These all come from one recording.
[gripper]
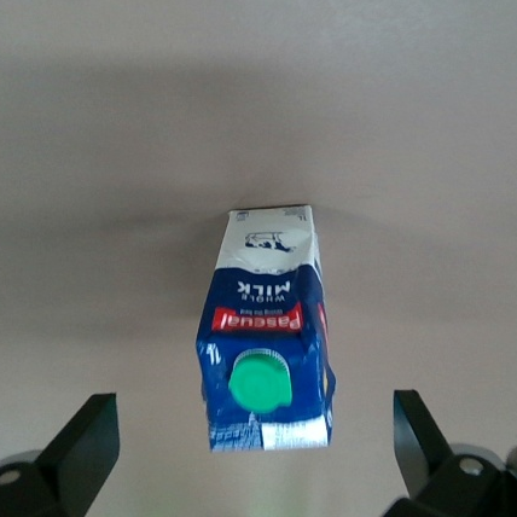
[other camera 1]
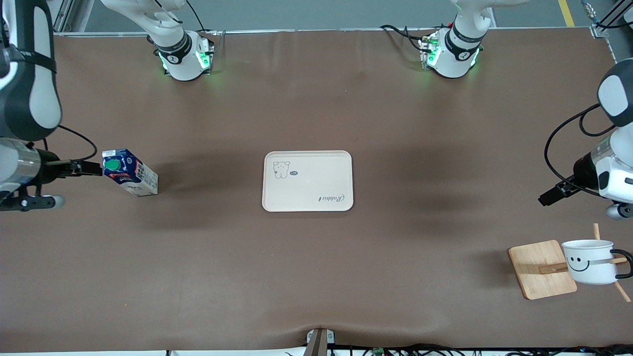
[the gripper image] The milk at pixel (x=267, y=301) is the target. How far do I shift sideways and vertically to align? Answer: Right by 0.0 centimetres, up by 0.1 centimetres
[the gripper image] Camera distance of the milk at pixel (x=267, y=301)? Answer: 28.8 centimetres
